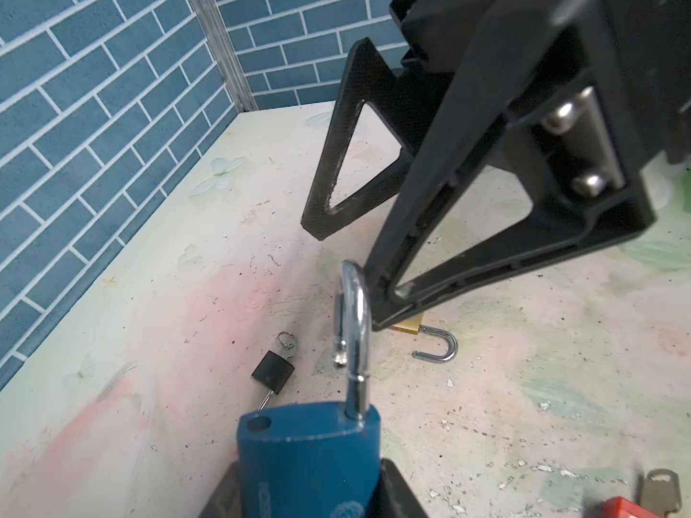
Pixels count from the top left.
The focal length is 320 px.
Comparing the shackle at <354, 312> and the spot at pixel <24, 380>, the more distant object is the spot at pixel <24, 380>.
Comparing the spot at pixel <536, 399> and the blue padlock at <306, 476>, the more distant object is the spot at pixel <536, 399>.
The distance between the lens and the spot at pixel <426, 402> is 10.1in.
